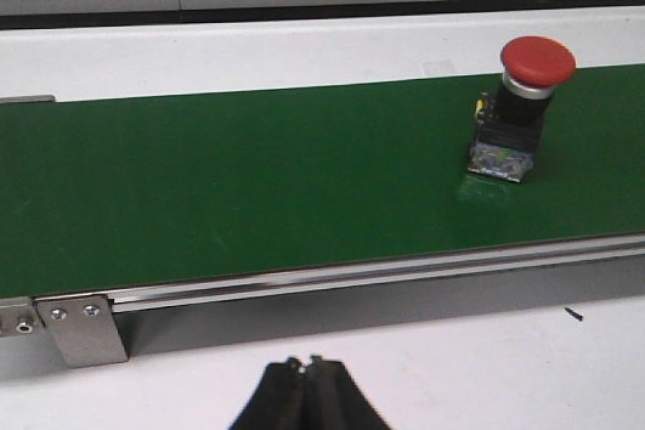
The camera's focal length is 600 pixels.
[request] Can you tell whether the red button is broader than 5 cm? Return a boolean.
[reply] false
